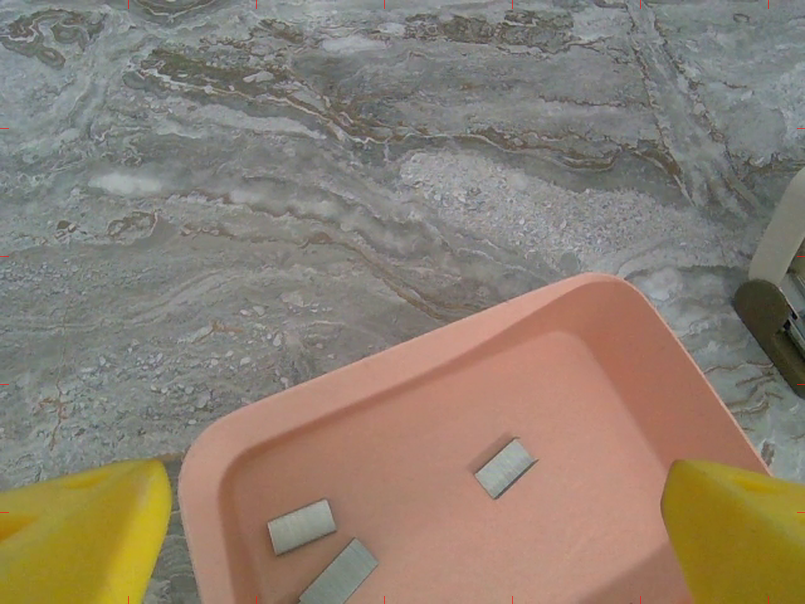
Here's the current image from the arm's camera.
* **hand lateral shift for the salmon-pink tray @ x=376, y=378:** left 0.6 inches
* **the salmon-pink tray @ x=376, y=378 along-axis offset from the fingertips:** 3.3 inches
